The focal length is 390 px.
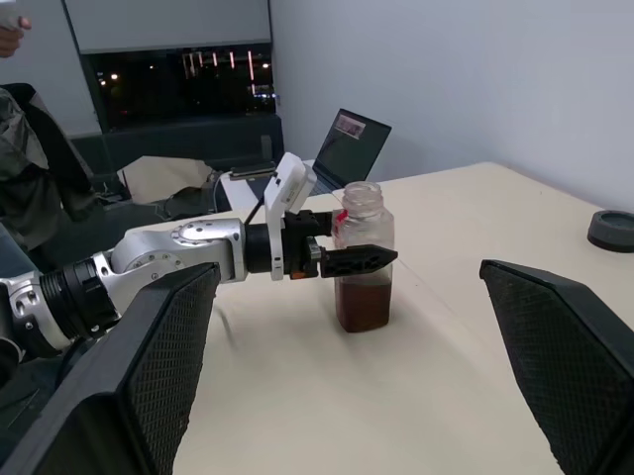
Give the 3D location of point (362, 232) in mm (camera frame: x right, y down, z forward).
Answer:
(47, -7, 362)

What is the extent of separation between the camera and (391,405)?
0.33 metres

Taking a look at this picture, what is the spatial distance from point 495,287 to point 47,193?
1.39 metres

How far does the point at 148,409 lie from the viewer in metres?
0.06

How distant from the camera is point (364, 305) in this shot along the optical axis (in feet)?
1.33

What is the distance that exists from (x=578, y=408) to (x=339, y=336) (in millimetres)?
351

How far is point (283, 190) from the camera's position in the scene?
334mm

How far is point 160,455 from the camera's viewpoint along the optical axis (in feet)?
0.21

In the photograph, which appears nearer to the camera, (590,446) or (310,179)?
(590,446)

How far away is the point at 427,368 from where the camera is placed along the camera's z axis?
0.37m

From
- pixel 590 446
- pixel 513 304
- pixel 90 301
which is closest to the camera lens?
pixel 590 446

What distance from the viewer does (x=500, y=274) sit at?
0.10m

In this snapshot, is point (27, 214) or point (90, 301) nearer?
point (90, 301)

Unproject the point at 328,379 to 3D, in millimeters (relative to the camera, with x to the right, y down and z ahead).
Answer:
(16, 131, 362)

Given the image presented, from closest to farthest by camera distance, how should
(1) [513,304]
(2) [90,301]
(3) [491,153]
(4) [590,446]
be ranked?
1. (4) [590,446]
2. (1) [513,304]
3. (2) [90,301]
4. (3) [491,153]

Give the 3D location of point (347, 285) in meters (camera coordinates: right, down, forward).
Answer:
(0.036, 0.046, 0.389)

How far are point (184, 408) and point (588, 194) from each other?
806 millimetres

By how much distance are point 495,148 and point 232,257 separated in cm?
73.2

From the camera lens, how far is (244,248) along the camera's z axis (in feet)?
1.15

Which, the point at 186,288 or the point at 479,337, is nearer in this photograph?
the point at 186,288

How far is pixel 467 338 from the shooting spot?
0.40 meters

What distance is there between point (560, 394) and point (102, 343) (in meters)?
0.08

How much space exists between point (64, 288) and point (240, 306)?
0.20 meters
